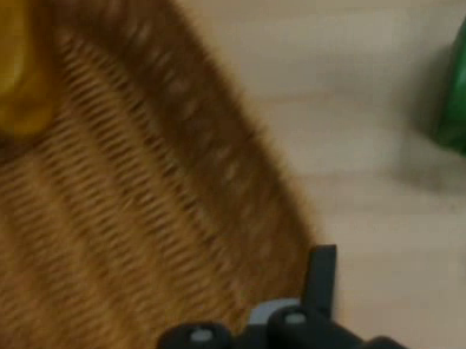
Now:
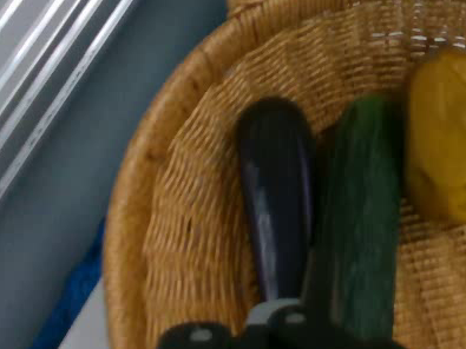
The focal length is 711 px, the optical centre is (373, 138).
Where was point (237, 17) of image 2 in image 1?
out of view
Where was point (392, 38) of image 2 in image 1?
out of view
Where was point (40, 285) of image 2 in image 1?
out of view
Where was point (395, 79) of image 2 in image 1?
out of view
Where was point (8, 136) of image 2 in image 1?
out of view
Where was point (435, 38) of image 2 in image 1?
out of view
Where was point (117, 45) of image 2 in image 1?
out of view
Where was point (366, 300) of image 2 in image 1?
out of view
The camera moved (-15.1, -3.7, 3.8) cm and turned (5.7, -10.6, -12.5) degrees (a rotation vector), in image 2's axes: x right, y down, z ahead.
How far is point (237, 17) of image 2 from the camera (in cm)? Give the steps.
In image 1: out of view, so can't triangulate
Depth by eye ≈ 34.3 cm
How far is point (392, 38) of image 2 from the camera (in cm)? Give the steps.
In image 1: out of view, so can't triangulate
Depth by eye ≈ 38.2 cm
